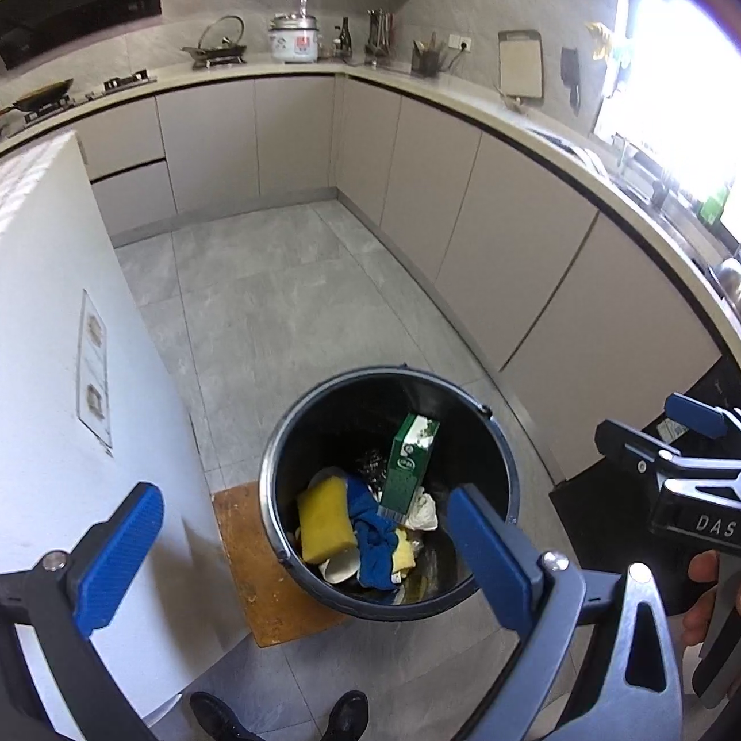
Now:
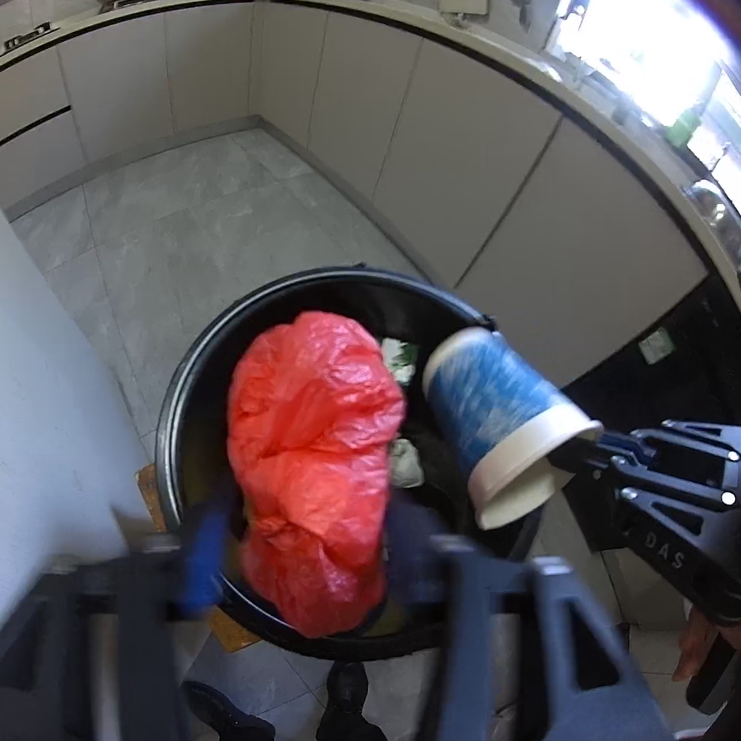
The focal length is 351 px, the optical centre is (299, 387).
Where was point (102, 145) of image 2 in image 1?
[192, 197]
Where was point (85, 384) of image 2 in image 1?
[170, 416]
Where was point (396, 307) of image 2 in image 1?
[431, 396]
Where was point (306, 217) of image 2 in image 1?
[374, 293]
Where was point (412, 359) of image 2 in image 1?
[433, 432]
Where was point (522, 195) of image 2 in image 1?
[563, 287]
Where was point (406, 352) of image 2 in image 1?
[430, 427]
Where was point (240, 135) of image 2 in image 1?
[318, 205]
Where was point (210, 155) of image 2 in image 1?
[290, 222]
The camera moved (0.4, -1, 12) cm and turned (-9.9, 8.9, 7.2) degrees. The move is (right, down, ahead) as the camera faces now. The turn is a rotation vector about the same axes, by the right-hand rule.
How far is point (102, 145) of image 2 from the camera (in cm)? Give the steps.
Same point in image 1: (192, 197)
Lens distortion: too large to triangulate
Depth ≈ 110.9 cm
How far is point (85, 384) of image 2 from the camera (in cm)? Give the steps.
Same point in image 1: (170, 416)
Lens distortion: too large to triangulate
Depth ≈ 55.9 cm
